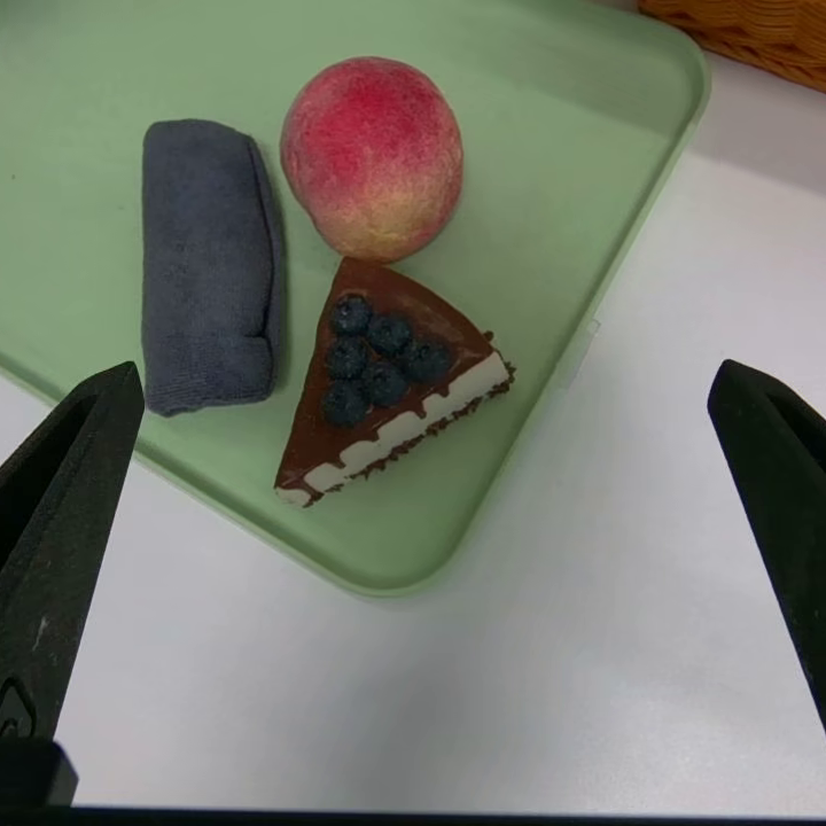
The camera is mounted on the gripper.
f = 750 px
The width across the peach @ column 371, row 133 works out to 65mm.
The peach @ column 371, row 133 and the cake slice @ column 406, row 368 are 83mm apart.
